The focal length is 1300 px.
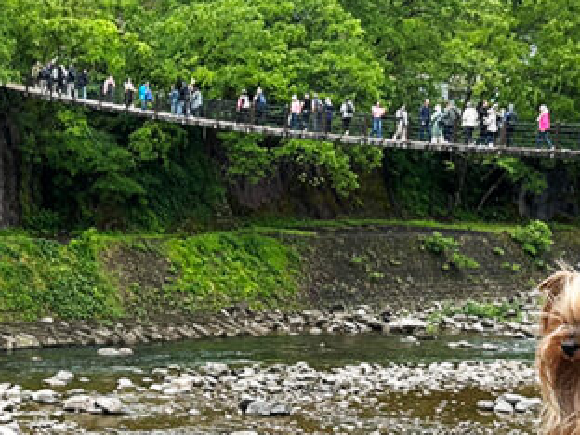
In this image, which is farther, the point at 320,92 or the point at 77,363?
the point at 320,92

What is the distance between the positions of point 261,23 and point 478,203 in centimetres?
1051

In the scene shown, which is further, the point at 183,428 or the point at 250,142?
the point at 250,142

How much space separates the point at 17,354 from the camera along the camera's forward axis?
995 inches

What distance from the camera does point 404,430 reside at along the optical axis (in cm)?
1749

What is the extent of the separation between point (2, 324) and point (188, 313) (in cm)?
423

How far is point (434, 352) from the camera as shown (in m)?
25.5

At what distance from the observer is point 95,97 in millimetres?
35437

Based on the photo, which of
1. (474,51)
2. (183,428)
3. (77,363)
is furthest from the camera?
(474,51)

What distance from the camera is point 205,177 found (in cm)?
3603

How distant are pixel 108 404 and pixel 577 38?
976 inches

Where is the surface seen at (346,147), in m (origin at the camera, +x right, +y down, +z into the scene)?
(1.59, -1.92, 36.29)

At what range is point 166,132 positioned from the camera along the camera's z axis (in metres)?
34.5

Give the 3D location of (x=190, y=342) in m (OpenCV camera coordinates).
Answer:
(-1.96, 2.56, 27.17)

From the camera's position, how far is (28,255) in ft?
99.6

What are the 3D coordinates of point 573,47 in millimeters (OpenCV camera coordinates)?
(8412, -5110, 38352)

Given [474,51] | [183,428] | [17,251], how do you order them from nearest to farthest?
[183,428]
[17,251]
[474,51]

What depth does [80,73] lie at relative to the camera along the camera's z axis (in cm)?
3402

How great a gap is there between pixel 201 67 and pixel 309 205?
6.07m

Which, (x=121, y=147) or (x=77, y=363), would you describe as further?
(x=121, y=147)

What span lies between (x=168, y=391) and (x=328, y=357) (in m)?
4.81

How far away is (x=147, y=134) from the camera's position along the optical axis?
111ft

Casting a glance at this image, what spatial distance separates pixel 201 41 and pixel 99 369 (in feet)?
43.3
